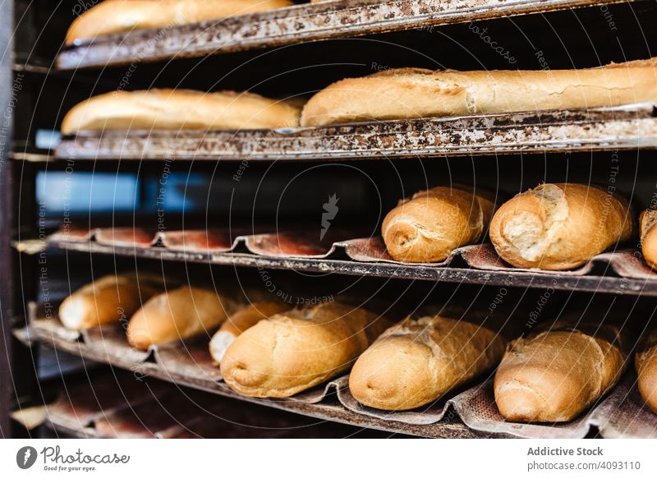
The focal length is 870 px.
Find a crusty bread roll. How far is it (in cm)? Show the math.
Position in the image: (178, 112)
Edges: (66, 113), (300, 110)
Size in the image = √((300 - 66)² + (113 - 110)²) = 234 px
True size ≈ 26.0 cm
Depth = focal length · true size / size in the image = 870 · 26.0 / 234 = 96.7 cm
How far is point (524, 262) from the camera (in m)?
0.79
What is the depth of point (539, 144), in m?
0.76
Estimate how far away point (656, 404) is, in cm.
77.5
